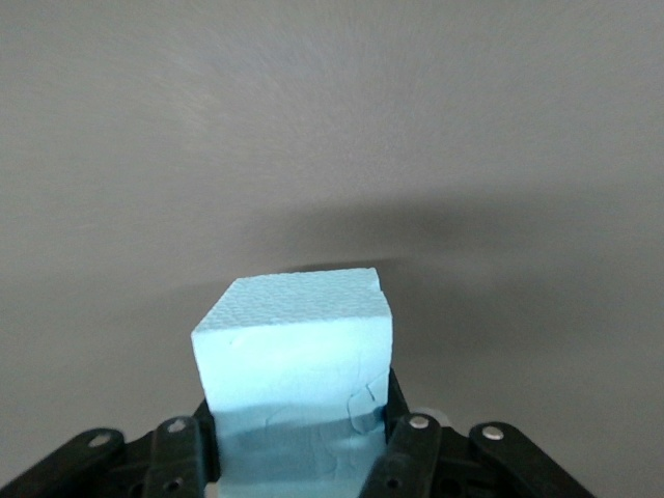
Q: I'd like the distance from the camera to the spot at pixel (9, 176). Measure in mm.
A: 209 mm.
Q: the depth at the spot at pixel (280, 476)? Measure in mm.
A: 127 mm.
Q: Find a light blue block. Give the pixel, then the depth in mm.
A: (296, 342), 118 mm
